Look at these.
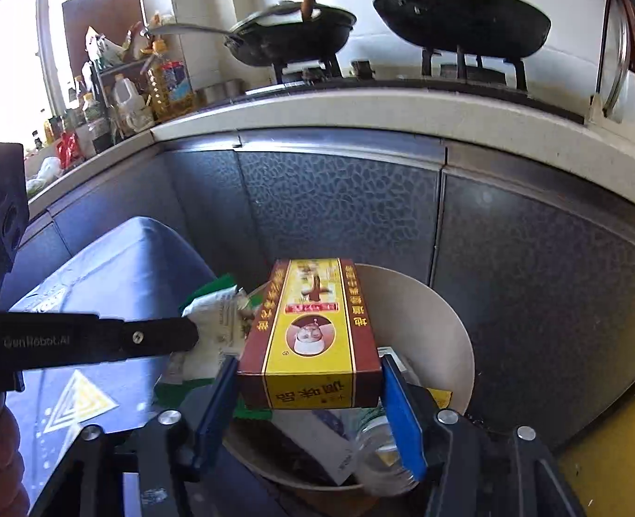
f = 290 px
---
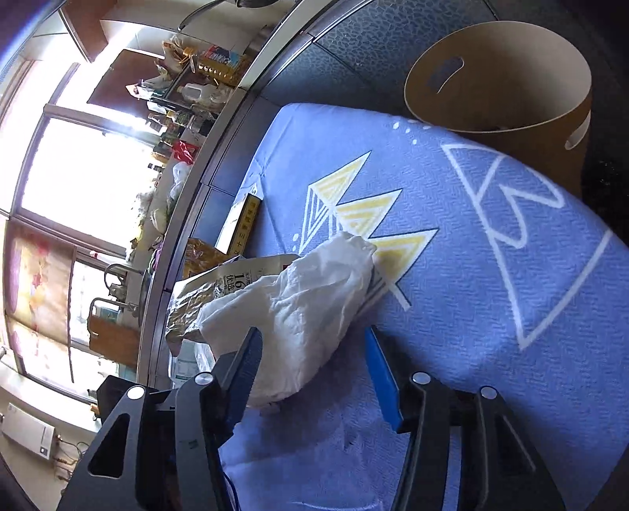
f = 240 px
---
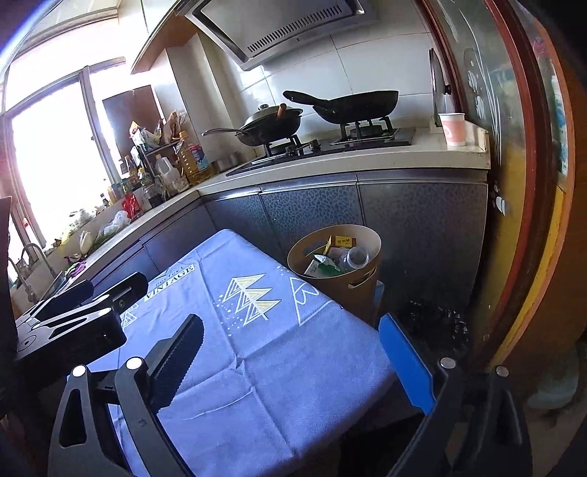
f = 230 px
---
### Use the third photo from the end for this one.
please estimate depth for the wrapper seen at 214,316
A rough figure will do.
0.15m

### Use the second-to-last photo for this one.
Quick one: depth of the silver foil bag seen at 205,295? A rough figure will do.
0.18m

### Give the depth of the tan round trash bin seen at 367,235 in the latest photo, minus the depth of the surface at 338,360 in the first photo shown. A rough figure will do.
0.40m

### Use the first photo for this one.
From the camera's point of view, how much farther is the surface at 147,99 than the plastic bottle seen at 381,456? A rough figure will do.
0.69m

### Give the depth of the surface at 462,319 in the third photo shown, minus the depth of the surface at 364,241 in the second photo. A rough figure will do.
0.43m

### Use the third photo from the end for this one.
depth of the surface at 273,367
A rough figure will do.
0.11m

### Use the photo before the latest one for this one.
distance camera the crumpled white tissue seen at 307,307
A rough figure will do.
0.13m

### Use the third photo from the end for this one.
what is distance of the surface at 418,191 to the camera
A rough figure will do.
0.32m

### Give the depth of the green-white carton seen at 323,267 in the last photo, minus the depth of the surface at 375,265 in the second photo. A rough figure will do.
0.34m

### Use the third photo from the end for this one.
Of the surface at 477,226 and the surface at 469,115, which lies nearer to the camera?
The surface at 469,115

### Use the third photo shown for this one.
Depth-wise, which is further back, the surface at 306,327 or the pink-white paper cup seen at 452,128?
The pink-white paper cup seen at 452,128

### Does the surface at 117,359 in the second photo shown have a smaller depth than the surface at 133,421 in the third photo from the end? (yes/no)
No

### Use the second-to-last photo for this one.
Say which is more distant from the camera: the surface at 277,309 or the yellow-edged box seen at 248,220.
The yellow-edged box seen at 248,220

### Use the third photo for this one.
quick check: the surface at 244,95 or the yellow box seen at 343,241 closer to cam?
The yellow box seen at 343,241

